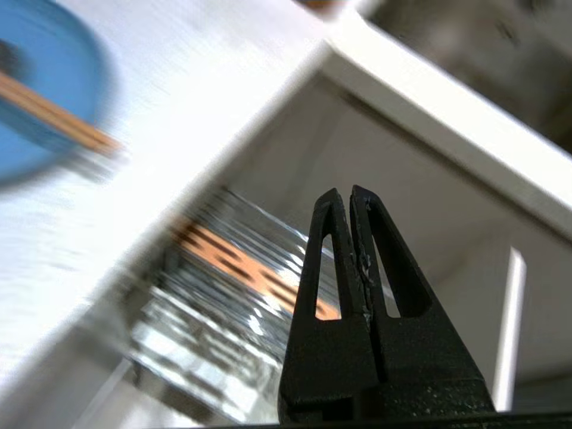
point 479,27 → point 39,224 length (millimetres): 899
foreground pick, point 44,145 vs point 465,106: point 44,145
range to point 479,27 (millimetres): 820
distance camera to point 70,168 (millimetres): 297
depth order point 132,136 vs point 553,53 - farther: point 553,53
